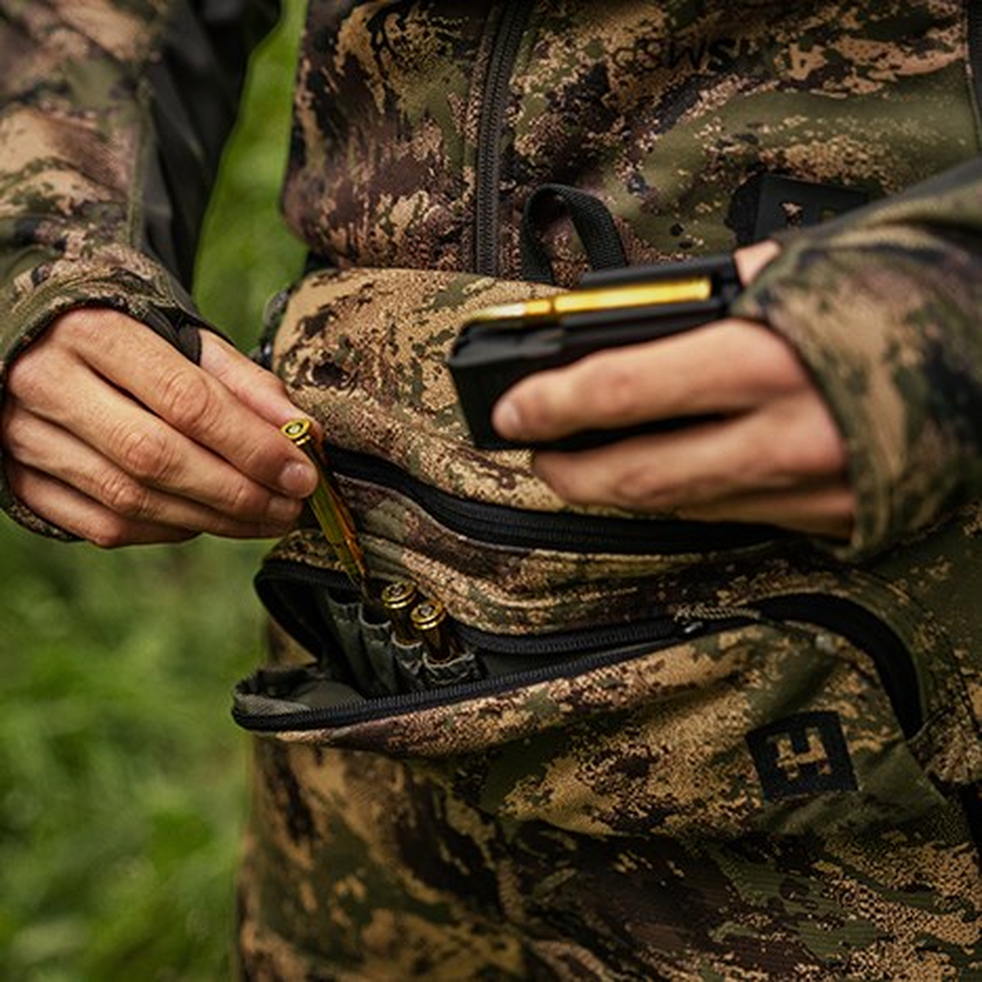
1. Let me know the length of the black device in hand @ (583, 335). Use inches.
3.1 in.
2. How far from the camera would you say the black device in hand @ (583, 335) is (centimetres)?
60.4 cm.
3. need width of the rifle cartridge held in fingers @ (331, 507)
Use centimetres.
1.0 cm.
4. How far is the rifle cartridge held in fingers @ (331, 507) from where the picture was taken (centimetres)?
73.9 cm.
